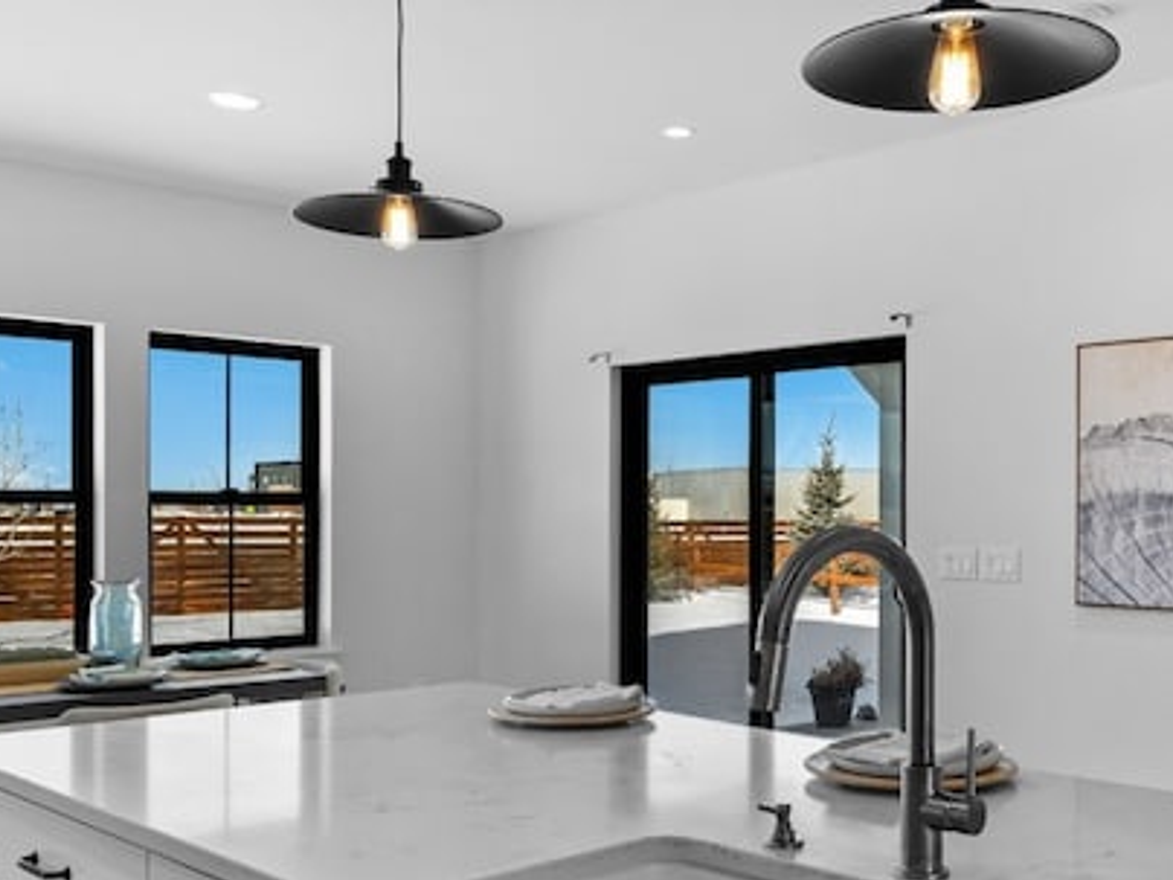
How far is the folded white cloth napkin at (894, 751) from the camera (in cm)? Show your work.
Opposite edges: (817, 755), (1001, 753)
True span ≈ 24.7 cm
Span in the image = √((1001 - 817)² + (755 - 753)²) = 184 px
Focal length ≈ 1350 px
Depth = focal length · true span / span in the image = 1350 · 24.7 / 184 = 181.2 cm
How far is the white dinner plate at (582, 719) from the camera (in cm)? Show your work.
Opposite edges: (492, 720), (648, 718)
True span ≈ 26.7 cm
Span in the image = √((648 - 492)² + (720 - 718)²) = 156 px
Depth = focal length · true span / span in the image = 1350 · 26.7 / 156 = 231.1 cm
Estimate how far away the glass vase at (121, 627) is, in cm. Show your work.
Opposite edges: (118, 580), (118, 664)
True span ≈ 27.2 cm
Span in the image = 664 - 580 = 84 px
Depth = focal length · true span / span in the image = 1350 · 27.2 / 84 = 437.1 cm
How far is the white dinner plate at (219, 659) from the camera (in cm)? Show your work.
Opposite edges: (174, 663), (264, 657)
True span ≈ 30.3 cm
Span in the image = √((264 - 174)² + (663 - 657)²) = 90 px
Depth = focal length · true span / span in the image = 1350 · 30.3 / 90 = 454.5 cm
